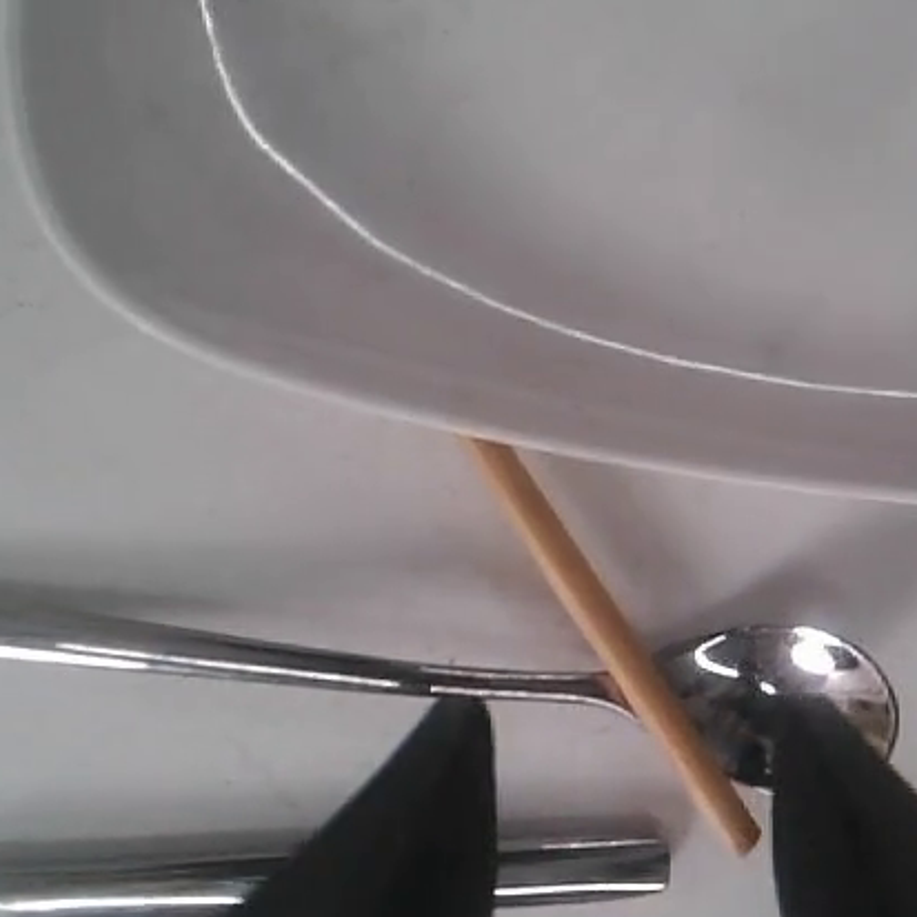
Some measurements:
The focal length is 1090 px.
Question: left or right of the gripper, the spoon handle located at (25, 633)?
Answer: left

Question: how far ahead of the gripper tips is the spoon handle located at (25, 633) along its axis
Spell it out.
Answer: two inches

